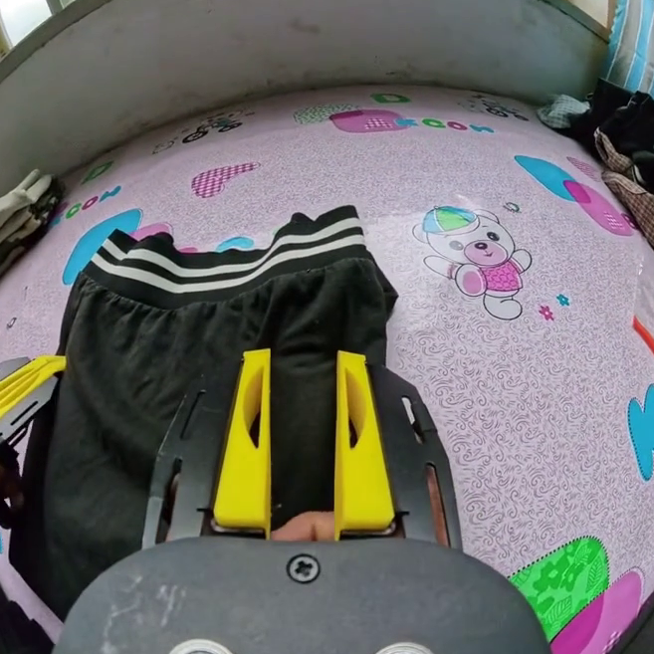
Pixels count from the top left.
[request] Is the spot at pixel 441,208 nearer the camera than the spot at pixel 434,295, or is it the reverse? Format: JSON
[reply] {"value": "spot at pixel 434,295"}
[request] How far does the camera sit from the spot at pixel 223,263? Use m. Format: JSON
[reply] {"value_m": 0.269}
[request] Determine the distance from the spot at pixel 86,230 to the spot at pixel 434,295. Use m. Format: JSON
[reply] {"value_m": 0.556}
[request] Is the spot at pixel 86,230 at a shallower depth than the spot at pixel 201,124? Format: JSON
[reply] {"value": true}
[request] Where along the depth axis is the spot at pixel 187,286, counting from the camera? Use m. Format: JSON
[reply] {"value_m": 0.249}
